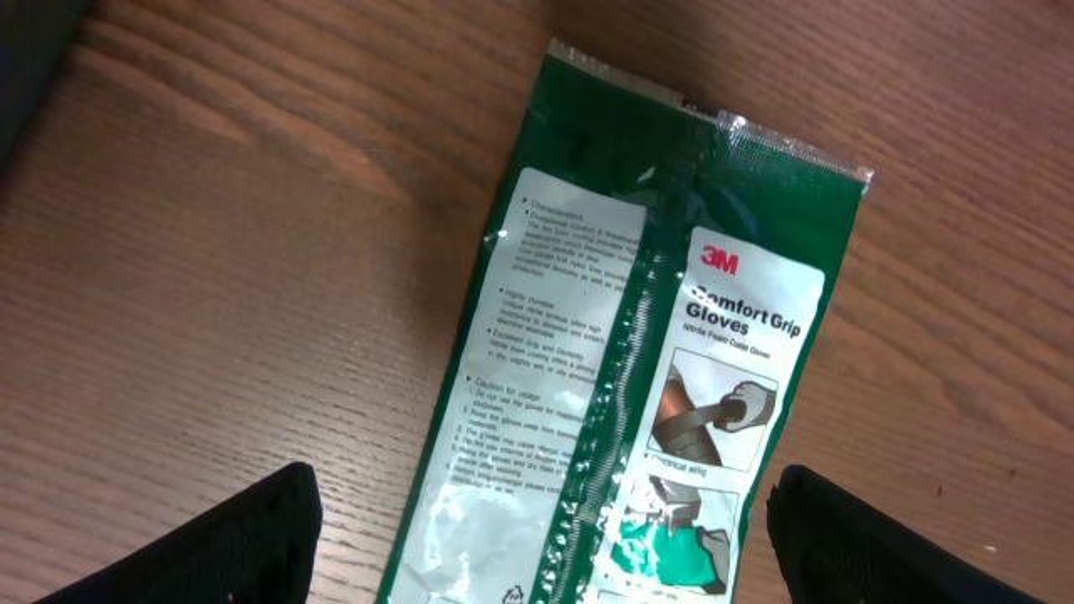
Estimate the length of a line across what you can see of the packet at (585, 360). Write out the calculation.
Real size ≈ 13.5 cm
Edges: (461, 320), (782, 425)
Apparent size = sqrt((782 - 461)^2 + (425 - 320)^2) = 338 px
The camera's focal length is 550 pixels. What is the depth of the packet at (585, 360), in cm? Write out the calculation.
Distance from the camera = focal length * real size / apparent size = 550 * 13.5 / 338 = 22.0 cm
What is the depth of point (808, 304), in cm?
21.7
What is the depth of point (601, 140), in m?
0.21
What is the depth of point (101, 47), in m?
0.19
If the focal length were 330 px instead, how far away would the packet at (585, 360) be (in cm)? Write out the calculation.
Distance from the camera = focal length * real size / apparent size = 330 * 13.5 / 338 = 13.2 cm
